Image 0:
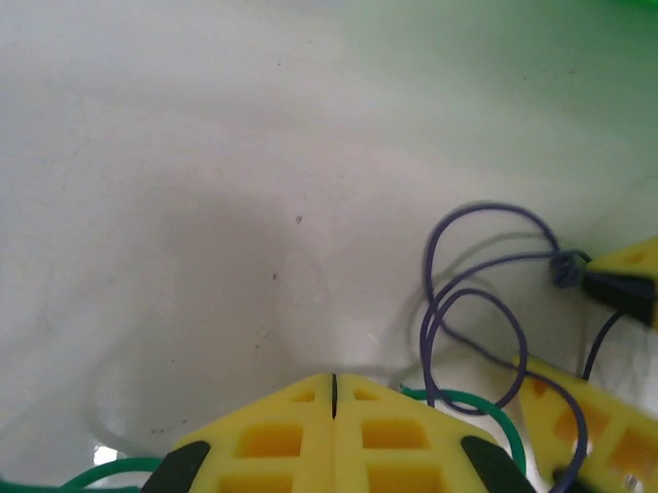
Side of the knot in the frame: right.
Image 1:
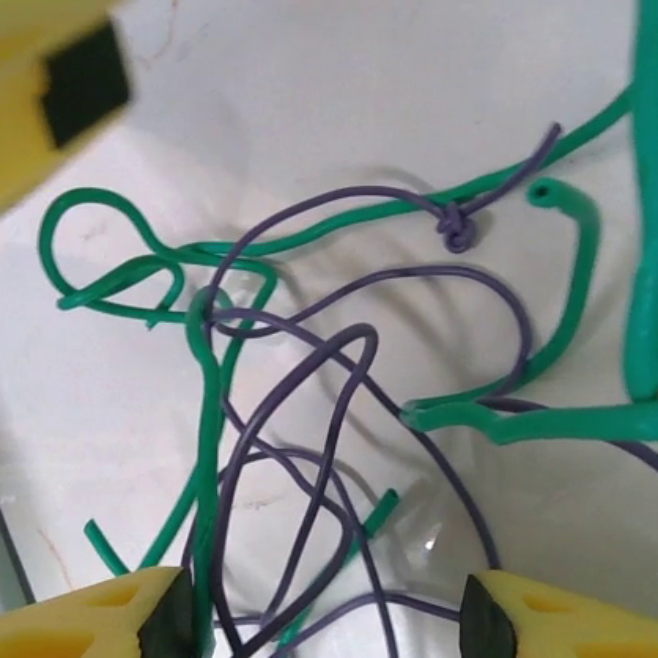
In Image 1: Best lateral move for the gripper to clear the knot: left.
